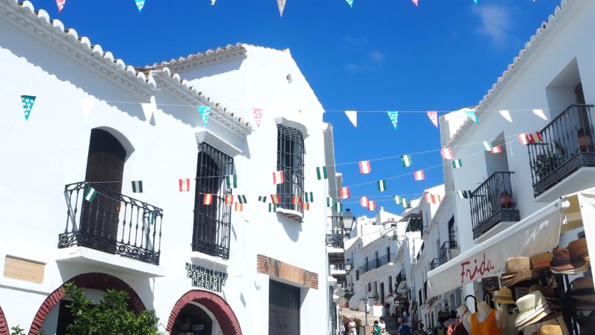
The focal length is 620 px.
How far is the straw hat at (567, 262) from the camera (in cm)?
490.2
